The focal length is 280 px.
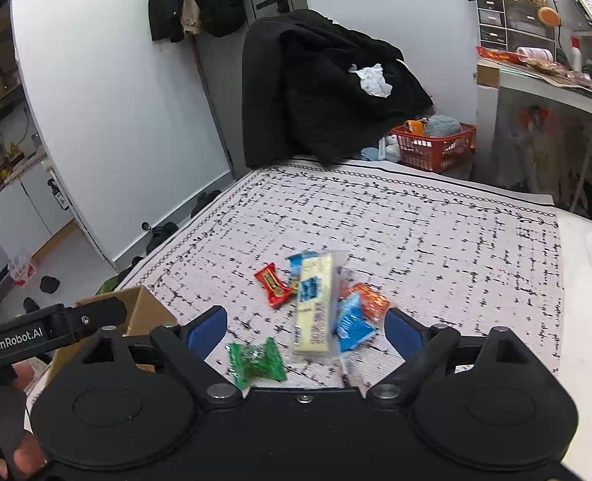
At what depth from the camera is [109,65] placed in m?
0.90

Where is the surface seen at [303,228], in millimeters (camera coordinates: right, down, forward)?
(12, -19, 452)

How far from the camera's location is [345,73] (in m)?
0.54

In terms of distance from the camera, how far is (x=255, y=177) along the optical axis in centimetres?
61.3

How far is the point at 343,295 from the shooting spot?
1.031 feet

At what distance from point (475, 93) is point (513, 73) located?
1.506 ft

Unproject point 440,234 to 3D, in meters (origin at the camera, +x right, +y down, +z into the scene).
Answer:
(0.206, -0.008, 0.363)

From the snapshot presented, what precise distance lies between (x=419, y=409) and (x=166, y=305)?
16.81 inches

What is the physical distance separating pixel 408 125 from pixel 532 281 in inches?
16.77

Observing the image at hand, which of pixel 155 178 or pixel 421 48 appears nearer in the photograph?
pixel 421 48

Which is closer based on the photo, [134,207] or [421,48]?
[421,48]

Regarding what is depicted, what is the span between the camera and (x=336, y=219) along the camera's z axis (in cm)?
44.7

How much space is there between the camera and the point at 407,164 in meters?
0.55

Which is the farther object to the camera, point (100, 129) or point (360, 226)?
point (100, 129)

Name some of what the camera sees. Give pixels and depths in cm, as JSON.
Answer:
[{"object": "black coat", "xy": [327, 89], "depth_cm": 53.9}, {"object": "red basket", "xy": [436, 145], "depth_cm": 46.5}]

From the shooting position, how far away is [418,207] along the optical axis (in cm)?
42.1

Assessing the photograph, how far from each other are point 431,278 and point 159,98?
1448 millimetres

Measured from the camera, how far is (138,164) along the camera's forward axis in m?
1.21
